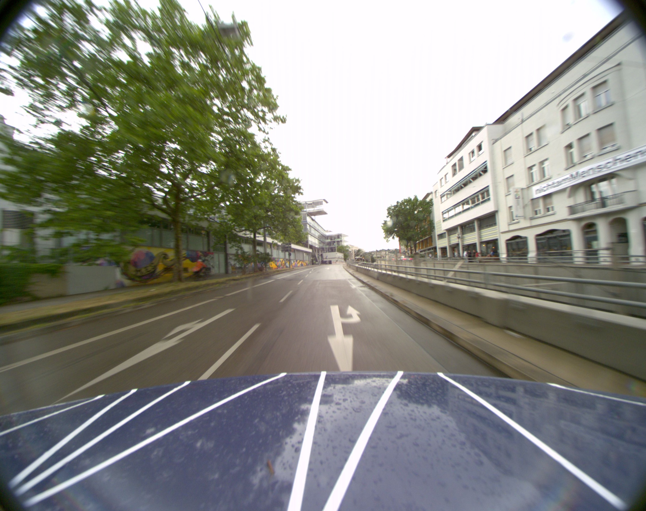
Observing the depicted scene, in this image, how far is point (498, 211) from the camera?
29.1 m

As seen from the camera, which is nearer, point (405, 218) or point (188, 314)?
point (188, 314)

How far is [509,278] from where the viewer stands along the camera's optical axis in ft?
46.3

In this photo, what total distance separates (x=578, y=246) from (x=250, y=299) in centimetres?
2750

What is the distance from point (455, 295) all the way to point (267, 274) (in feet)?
67.3

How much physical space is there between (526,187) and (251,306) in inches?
1221

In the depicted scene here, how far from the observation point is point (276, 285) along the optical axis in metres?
15.6

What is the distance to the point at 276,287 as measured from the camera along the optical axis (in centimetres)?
1415

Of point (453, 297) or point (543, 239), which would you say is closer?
point (453, 297)

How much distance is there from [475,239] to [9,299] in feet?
152

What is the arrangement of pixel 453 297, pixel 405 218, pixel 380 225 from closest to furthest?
pixel 453 297 < pixel 405 218 < pixel 380 225

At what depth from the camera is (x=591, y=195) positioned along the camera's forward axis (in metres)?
19.4

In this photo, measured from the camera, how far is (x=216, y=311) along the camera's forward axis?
809 cm

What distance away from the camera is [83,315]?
7065mm

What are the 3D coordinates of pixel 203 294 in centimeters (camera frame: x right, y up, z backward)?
(-643, -195, -1205)

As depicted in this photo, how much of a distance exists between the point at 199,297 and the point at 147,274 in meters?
9.90

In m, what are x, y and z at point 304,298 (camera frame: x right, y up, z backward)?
(-0.85, -1.74, -9.91)

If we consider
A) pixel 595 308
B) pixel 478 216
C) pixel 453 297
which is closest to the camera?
pixel 453 297

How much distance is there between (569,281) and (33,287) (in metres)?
26.8

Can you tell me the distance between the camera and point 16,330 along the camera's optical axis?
5602 mm

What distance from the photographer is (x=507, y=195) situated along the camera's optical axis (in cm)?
2725

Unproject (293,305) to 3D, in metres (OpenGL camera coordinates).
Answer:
(-1.14, -1.74, -8.36)

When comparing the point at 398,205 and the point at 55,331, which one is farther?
the point at 398,205
